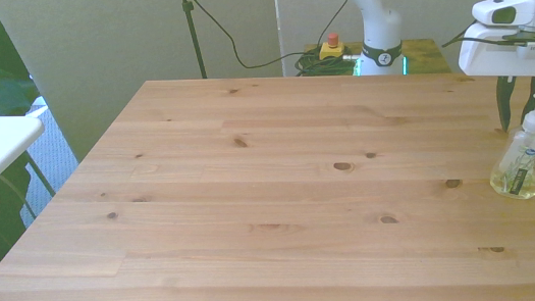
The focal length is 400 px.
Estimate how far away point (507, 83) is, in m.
0.617
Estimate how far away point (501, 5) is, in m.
0.559
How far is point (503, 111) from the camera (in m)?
0.634
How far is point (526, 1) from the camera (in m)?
0.546
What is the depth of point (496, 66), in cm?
60.1
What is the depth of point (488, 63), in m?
0.600
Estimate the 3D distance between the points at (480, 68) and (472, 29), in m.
0.061
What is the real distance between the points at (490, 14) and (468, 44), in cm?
5.2
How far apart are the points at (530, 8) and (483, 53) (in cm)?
8.5
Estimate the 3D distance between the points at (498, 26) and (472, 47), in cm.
4.5
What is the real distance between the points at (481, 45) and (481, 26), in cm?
2.9
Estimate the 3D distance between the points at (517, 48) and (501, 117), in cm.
11.4
